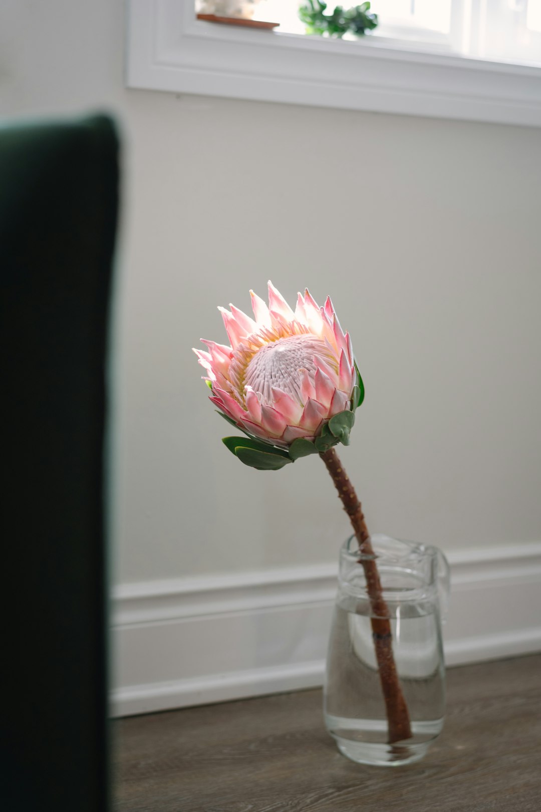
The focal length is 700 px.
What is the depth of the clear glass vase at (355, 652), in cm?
90.6
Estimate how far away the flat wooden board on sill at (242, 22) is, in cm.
103.9
